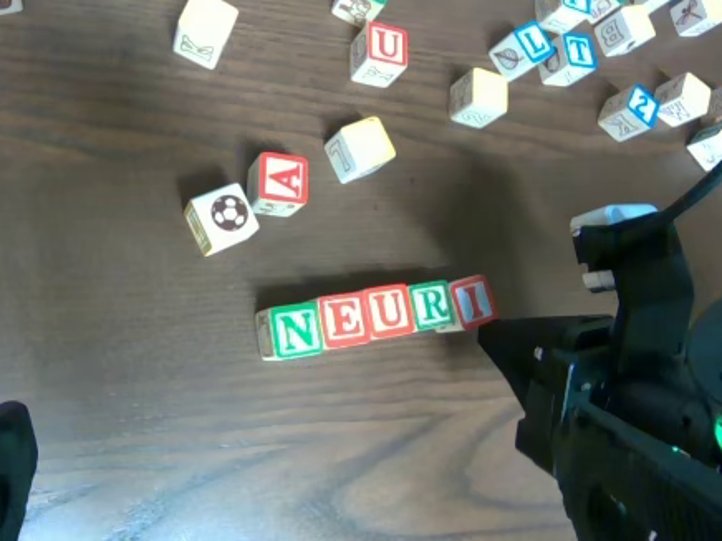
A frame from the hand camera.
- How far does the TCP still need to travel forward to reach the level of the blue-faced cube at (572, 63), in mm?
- I'd say 375 mm.
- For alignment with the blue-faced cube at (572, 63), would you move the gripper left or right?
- Going by the photo, right.
